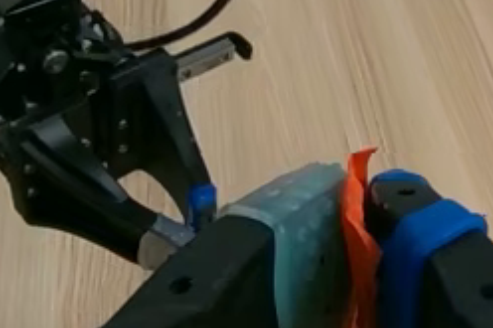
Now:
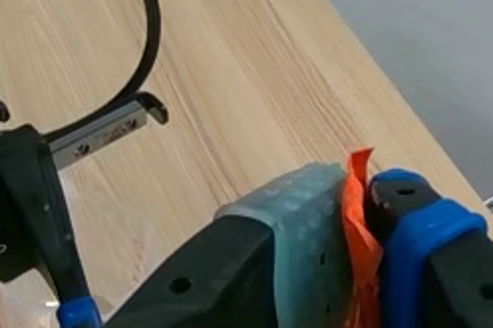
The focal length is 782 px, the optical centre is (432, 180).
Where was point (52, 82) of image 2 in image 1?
[265, 107]
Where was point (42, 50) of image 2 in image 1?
[260, 72]
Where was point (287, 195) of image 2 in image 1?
on the gripper
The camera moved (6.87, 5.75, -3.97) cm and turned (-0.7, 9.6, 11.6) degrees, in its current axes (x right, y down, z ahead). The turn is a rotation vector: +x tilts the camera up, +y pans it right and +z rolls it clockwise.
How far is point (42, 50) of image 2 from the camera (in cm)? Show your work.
In image 1: (260, 72)
Lens distortion: small
Corrected for the turn = (260, 72) rotated by (0.7, -9.6, -11.6) degrees = (96, 109)
Disparity in y = 109 - 50 = 59 px
Pixels from centre = 109 - 180 = -71 px
Depth = (focal length * move down - pixels from centre * move ahead) / disparity = (782 * 5.75 - (-71) * (-3.97)) / 59 = (4496.5 - 281.87) / 59 = 4214.63 / 59 = 71.4 cm
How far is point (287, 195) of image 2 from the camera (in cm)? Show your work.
In image 1: it moves with the camera, so can't triangulate
Depth: about 10.9 cm
